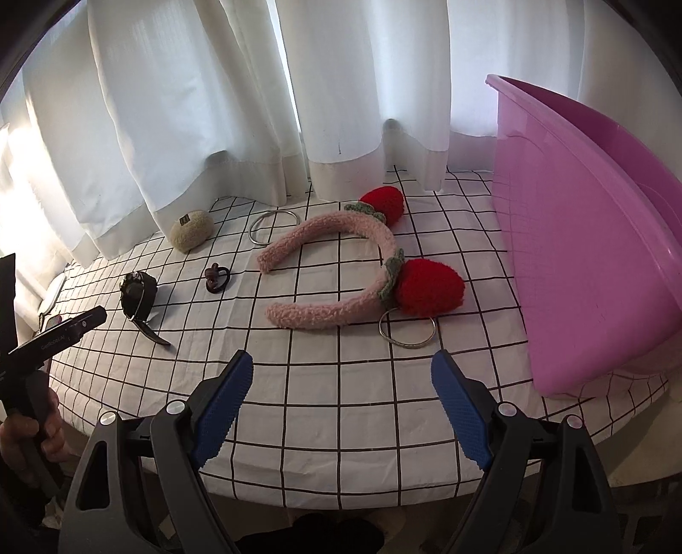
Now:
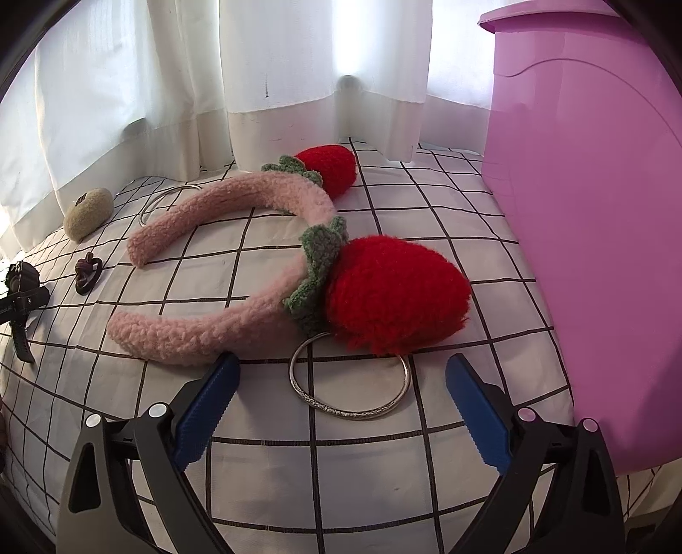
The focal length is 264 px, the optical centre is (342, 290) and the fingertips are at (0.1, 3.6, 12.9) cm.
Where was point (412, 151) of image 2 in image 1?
[441, 182]
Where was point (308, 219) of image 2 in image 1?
[380, 245]
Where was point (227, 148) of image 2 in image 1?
[305, 180]
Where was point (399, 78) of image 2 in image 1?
[429, 132]
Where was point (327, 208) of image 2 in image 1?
[392, 242]
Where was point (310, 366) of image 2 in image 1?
[388, 324]
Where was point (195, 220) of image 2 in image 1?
[302, 242]
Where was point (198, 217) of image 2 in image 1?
[304, 239]
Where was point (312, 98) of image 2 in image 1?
[370, 150]
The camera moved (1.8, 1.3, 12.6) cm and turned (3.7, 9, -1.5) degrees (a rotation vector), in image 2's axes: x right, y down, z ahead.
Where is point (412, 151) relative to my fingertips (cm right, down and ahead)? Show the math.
Same point in image 1: (441, 182)
Lens distortion: large, but it has little effect on this depth
Corrected for the turn = (441, 182) rotated by (-3.7, -9, 1.5) degrees = (397, 208)
Shift in y = 208 − 151 = 57 px
Pixels from centre = 208 − 290 = -82 px
Depth = (focal length × move down − pixels from centre × move ahead) ÷ shift = (264 × 1.3 − (-82) × 12.6) ÷ 57 = (343.2 − (-1033.2)) ÷ 57 = 1376.4 ÷ 57 = 24.1 cm
Right of the camera ≈ 7.4 cm
Down from the camera ≈ -14.7 cm
Offset = (right, down, depth) − fingertips = (7.4, -14.7, 24.1) − (0.1, 3.6, 12.9) = (7.3, -18.3, 11.2) cm
Between the fingers? no
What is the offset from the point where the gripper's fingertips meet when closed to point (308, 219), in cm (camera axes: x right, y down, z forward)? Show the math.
Same point in image 1: (380, 245)
Lens distortion: small
Corrected for the turn = (380, 245) rotated by (-3.7, -9, 1.5) degrees = (339, 263)
Shift in y = 263 − 219 = 44 px
Pixels from centre = 263 − 290 = -27 px
Depth = (focal length × move down − pixels from centre × move ahead) ÷ shift = (264 × 1.3 − (-27) × 12.6) ÷ 44 = (343.2 − (-340.2)) ÷ 44 = 683.4 ÷ 44 = 15.5 cm
Right of the camera ≈ -2.1 cm
Down from the camera ≈ -4.3 cm
Offset = (right, down, depth) − fingertips = (-2.1, -4.3, 15.5) − (0.1, 3.6, 12.9) = (-2.2, -7.9, 2.6) cm
Between the fingers? no
